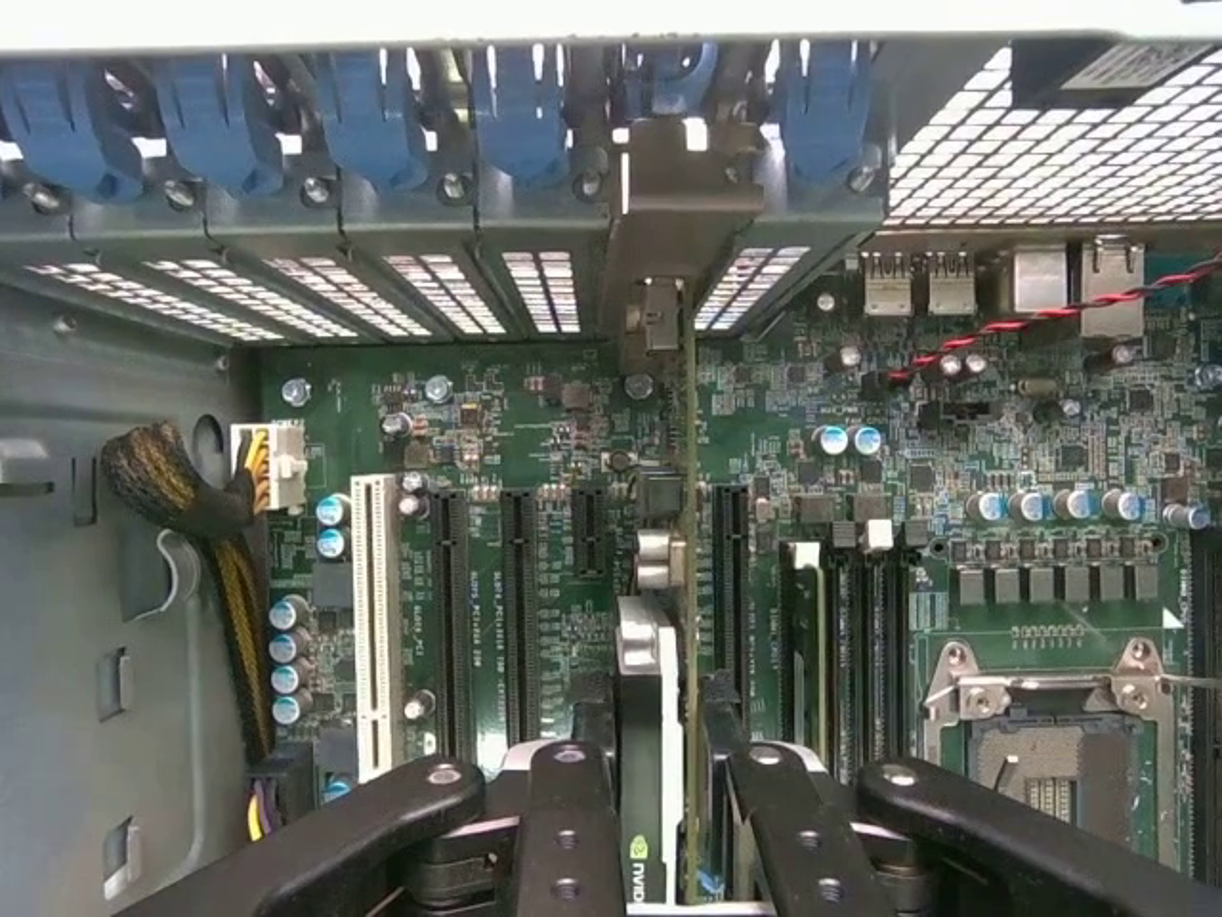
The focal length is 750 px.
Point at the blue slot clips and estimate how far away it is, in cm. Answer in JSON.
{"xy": [514, 115], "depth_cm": 9.8}
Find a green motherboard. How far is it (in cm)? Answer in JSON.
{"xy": [556, 421], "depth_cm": 22.1}
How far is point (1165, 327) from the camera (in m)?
0.223
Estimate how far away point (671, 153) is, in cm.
11.0
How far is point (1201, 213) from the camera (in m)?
0.181
